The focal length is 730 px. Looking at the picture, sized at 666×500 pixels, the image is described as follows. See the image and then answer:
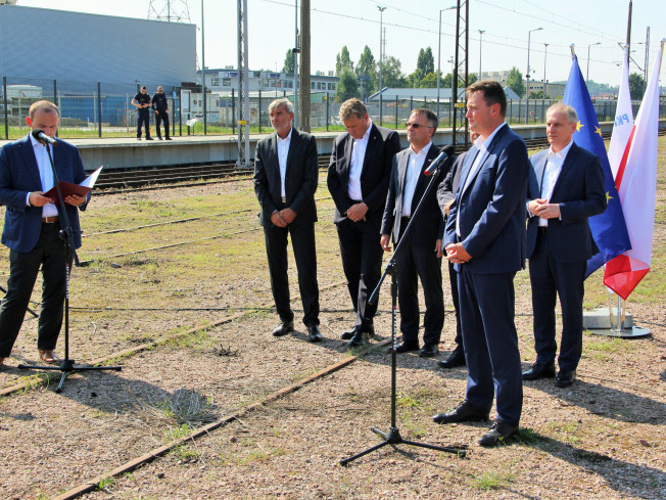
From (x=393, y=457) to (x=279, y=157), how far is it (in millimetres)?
3535

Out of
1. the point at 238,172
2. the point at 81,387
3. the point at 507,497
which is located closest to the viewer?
the point at 507,497

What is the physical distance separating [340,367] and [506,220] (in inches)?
93.3

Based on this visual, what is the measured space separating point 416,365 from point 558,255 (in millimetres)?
1547

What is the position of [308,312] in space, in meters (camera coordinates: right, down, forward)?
(-0.24, 0.61, 7.15)

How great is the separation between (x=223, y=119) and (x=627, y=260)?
39680 mm

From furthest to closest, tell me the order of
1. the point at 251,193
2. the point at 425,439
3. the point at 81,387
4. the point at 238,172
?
the point at 238,172, the point at 251,193, the point at 81,387, the point at 425,439

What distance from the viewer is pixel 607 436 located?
4.77 meters

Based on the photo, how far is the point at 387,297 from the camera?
869 centimetres

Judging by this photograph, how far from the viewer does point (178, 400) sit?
17.6ft

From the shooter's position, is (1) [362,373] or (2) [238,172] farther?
(2) [238,172]

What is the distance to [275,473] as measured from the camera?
4258 mm

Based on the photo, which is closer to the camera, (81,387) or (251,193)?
(81,387)

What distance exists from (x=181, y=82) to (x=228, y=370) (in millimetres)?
66611

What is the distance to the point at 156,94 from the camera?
88.2ft

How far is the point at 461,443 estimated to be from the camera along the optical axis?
184 inches

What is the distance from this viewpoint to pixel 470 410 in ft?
16.3

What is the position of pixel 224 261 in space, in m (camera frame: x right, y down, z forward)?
(-1.61, 0.17, 10.77)

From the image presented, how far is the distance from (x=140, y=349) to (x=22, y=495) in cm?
262

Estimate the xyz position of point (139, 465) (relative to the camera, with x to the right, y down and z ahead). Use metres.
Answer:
(-1.15, 1.28, 4.33)

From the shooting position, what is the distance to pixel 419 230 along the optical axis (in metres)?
6.23

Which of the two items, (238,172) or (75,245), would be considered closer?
(75,245)

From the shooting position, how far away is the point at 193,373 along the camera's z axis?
6006mm
